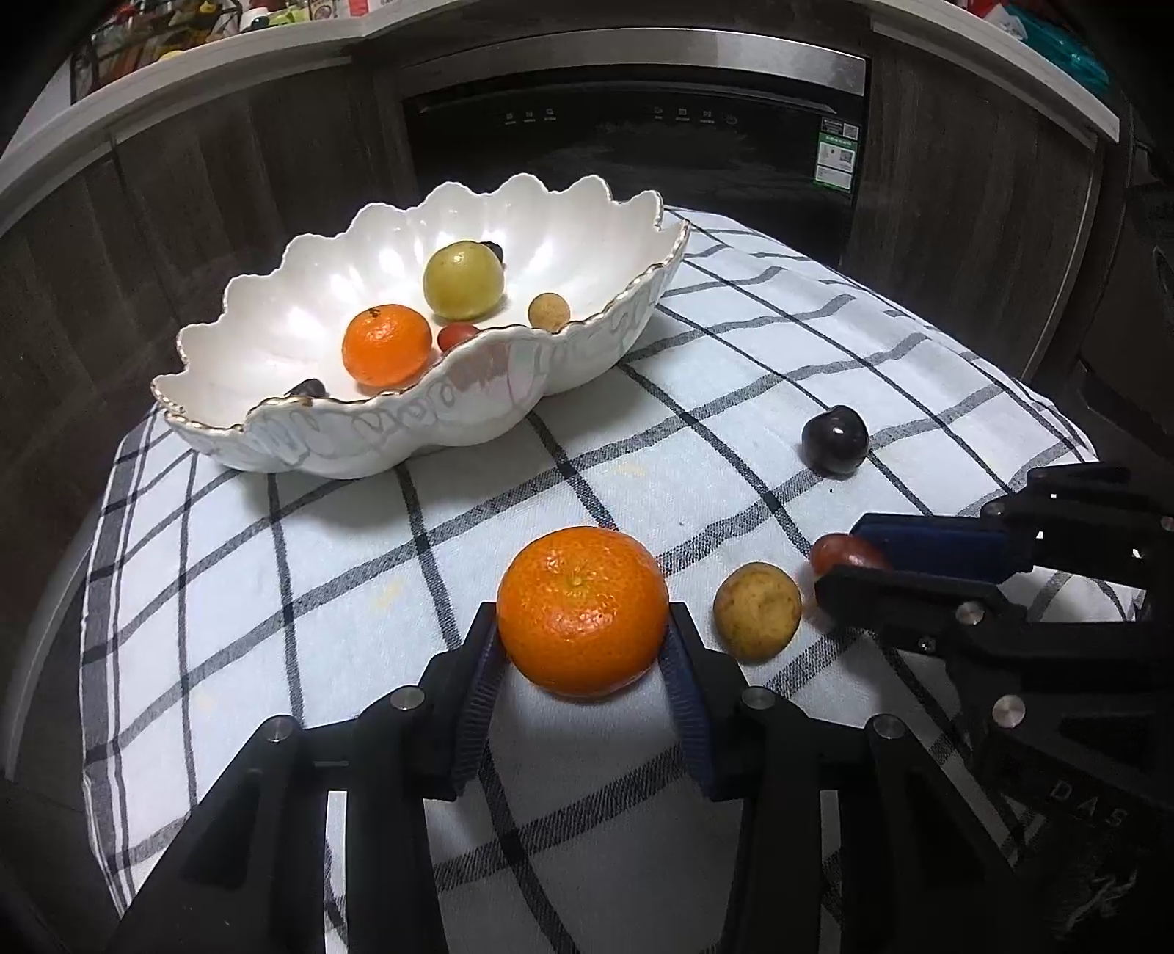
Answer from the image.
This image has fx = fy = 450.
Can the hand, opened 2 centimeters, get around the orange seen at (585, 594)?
no
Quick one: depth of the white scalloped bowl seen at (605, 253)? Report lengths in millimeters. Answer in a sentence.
The camera sees the white scalloped bowl seen at (605, 253) at a depth of 243 millimeters.
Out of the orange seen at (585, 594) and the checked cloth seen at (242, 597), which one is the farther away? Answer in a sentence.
Of the orange seen at (585, 594) and the checked cloth seen at (242, 597), the camera is farther from the checked cloth.
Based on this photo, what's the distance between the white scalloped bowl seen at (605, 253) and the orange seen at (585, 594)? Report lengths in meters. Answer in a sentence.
The distance of the white scalloped bowl seen at (605, 253) from the orange seen at (585, 594) is about 0.223 meters.
